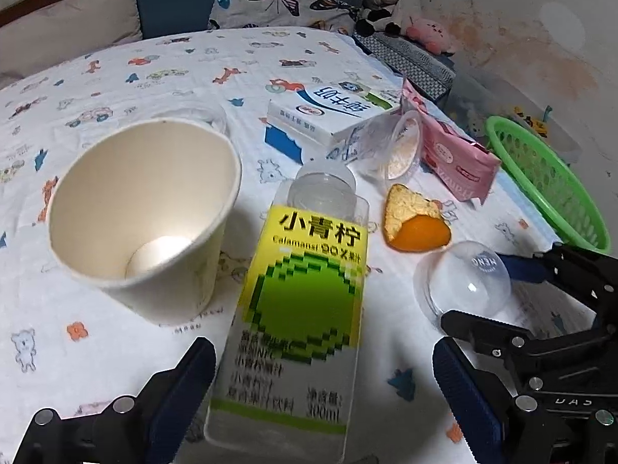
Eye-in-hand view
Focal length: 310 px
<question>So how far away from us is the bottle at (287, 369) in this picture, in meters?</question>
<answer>0.108m</answer>
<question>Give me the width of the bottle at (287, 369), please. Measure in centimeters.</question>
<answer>4.9cm</answer>
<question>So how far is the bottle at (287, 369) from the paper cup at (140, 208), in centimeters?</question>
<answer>10.0cm</answer>
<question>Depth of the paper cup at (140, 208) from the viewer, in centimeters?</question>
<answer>13.1cm</answer>
